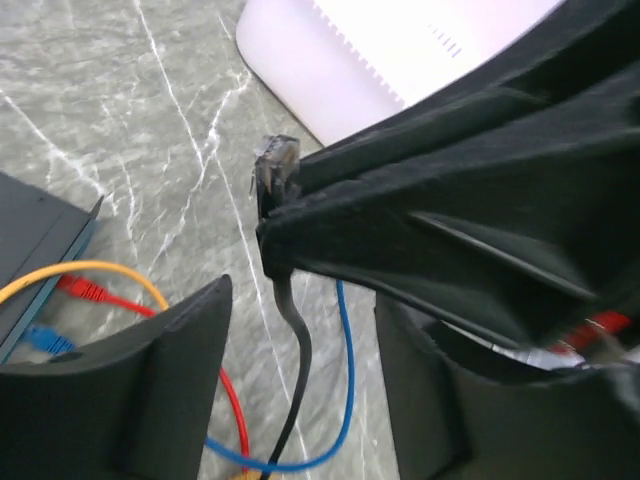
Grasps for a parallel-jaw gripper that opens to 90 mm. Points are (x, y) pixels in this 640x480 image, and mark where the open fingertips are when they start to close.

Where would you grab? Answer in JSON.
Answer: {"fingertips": [[275, 281], [281, 347]]}

